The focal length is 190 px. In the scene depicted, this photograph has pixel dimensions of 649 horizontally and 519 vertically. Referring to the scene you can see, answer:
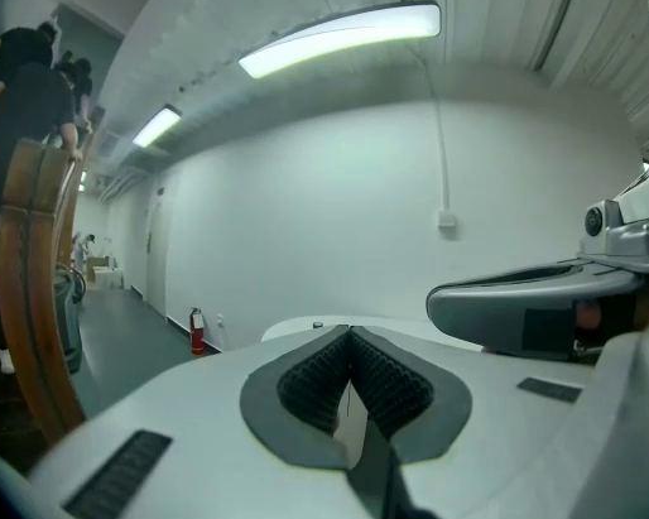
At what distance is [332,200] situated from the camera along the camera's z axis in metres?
1.211

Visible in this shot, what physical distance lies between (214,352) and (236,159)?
187.2 cm

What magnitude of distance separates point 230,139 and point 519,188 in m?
2.502

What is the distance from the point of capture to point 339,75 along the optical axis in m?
1.172

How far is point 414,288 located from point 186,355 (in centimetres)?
207.7

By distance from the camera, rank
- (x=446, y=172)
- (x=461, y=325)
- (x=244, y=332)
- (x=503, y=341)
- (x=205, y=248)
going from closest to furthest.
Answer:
(x=503, y=341) < (x=461, y=325) < (x=446, y=172) < (x=244, y=332) < (x=205, y=248)

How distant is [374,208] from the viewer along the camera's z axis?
1.102m

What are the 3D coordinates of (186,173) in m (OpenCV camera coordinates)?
(-1.782, -1.021, 2.021)

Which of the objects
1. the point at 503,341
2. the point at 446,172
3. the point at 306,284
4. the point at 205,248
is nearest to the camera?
the point at 503,341

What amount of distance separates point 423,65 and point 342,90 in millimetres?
685

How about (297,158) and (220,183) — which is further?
(220,183)

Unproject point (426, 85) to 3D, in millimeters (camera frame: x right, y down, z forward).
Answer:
(712, -1251, 915)

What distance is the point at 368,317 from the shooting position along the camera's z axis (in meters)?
1.098

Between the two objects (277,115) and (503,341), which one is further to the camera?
(277,115)

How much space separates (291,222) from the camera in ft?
4.398

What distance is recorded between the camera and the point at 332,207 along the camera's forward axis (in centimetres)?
121.1

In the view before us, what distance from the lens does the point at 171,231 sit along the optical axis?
209.3 centimetres

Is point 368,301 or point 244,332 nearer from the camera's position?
point 368,301

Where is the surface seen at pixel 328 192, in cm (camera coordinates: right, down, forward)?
(2.4, -44.7, 122.2)

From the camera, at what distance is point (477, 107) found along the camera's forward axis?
0.785 metres

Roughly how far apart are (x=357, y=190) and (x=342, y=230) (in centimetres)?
27.9

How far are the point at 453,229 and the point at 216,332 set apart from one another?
2095mm

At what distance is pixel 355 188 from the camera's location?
1148mm
